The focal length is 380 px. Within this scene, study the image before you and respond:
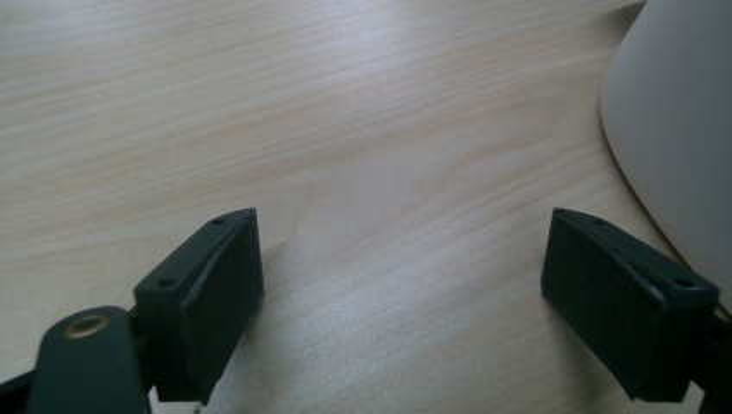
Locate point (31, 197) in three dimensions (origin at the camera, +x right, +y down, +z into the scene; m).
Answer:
(-0.107, -0.003, 0.119)

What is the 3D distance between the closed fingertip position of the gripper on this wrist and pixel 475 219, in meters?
0.025

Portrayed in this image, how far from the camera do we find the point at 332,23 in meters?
0.161

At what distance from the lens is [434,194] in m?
0.120

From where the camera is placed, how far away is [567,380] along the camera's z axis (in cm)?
9.4

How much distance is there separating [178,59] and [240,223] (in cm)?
10.6

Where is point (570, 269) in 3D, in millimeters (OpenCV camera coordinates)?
(45, 14, 82)

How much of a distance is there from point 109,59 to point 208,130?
6.0cm

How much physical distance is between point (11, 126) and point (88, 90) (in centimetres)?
2.8

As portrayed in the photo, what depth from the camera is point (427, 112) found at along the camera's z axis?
0.448 feet

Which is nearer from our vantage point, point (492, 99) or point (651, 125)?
point (651, 125)

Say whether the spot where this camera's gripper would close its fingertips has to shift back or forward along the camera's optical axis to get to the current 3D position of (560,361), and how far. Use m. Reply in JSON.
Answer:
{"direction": "back", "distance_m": 0.018}

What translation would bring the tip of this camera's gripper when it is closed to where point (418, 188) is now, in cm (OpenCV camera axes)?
(0.7, -1.3, 0.8)

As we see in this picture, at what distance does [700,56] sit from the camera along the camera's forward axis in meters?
0.082

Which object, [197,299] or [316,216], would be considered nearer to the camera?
[197,299]

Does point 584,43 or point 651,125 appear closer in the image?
point 651,125

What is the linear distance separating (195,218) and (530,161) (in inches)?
4.35

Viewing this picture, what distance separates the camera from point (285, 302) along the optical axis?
0.338 feet

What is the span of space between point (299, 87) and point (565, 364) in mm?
125

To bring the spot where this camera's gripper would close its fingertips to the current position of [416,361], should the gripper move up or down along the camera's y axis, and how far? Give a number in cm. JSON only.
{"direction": "down", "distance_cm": 3.2}

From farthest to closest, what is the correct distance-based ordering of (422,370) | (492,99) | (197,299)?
(492,99) > (422,370) > (197,299)

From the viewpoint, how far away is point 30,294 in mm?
104

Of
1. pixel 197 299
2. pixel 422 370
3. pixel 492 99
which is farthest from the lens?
pixel 492 99

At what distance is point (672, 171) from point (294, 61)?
0.426 ft

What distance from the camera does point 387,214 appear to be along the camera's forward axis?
0.382 ft

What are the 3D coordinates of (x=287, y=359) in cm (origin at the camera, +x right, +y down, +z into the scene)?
(-2.0, 3.9, 9.6)

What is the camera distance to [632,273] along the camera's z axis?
0.067 meters
